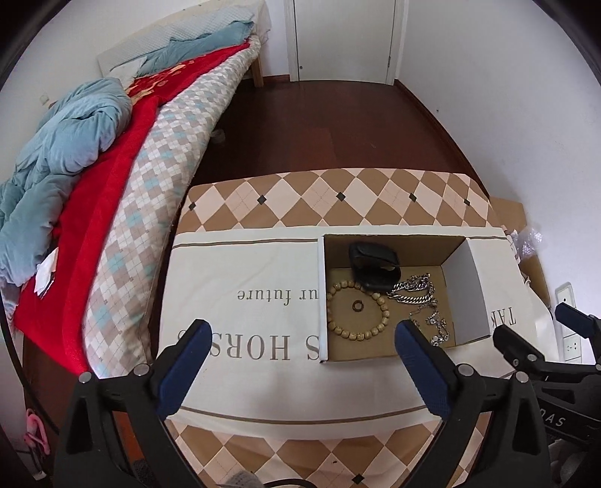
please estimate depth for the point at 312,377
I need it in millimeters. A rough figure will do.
About 228 millimeters.

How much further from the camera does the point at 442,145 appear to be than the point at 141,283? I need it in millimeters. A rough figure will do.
About 830 millimeters.

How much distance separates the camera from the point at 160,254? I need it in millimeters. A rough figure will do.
About 362 millimeters.

